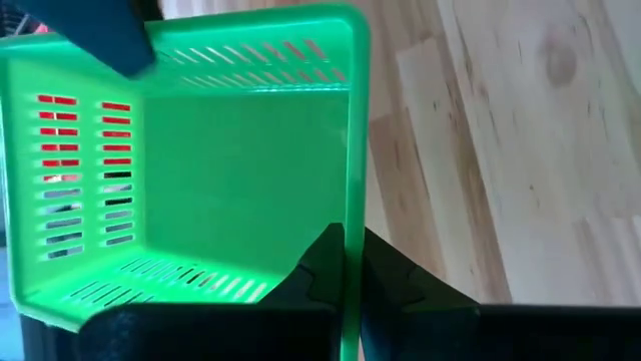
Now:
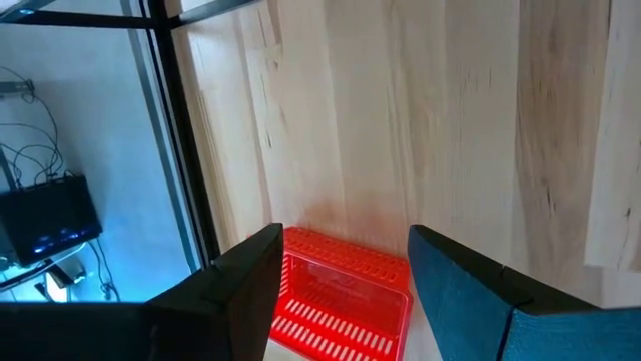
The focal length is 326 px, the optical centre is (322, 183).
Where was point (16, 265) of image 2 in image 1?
out of view
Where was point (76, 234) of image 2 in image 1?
out of view
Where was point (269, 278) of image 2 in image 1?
on the gripper
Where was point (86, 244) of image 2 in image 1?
out of view
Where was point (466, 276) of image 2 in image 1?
on the gripper
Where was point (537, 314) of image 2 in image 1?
on the gripper
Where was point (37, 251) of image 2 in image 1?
out of view
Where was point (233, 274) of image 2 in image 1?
on the gripper
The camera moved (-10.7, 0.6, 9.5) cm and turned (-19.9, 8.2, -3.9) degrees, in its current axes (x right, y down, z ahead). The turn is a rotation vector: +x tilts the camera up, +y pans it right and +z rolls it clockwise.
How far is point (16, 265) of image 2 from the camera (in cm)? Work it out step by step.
In image 1: out of view, so can't triangulate
Estimated depth ≈ 171.9 cm
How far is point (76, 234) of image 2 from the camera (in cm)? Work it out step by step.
In image 1: out of view, so can't triangulate
Estimated depth ≈ 191.9 cm
